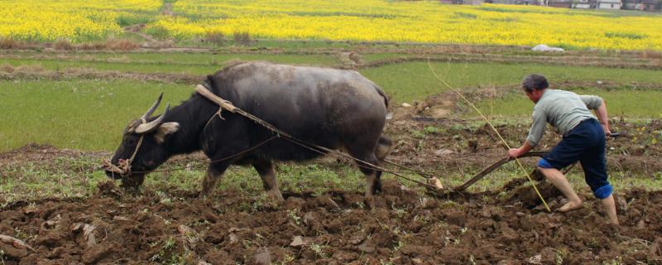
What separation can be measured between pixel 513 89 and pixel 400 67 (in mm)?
5688

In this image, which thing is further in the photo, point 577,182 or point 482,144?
point 482,144

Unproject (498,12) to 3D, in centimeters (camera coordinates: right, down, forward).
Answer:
(1622, -1165, 6200)

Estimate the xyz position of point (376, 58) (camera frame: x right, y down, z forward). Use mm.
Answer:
(1816, -2928, 25328)

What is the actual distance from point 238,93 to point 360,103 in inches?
53.0

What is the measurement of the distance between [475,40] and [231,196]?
30.2 m

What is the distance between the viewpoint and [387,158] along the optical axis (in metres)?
10.0

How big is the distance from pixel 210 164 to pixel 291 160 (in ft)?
2.99

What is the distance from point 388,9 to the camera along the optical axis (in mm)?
58406

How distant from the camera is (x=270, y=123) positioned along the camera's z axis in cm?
707

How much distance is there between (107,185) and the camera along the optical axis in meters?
7.07

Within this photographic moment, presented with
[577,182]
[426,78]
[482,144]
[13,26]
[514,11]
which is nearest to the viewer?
[577,182]

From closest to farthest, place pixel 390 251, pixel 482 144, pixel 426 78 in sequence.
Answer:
pixel 390 251
pixel 482 144
pixel 426 78

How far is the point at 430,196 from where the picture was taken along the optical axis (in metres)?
7.29

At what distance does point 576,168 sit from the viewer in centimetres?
978

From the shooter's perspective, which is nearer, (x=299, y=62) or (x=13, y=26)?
(x=299, y=62)

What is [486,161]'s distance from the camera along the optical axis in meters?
9.95

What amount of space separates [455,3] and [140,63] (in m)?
60.4

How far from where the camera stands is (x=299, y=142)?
711cm

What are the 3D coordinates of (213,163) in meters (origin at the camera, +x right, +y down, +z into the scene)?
(-1.29, 0.34, 7.05)

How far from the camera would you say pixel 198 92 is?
701 cm

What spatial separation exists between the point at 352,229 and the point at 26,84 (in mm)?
14187

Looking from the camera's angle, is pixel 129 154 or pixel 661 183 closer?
pixel 129 154
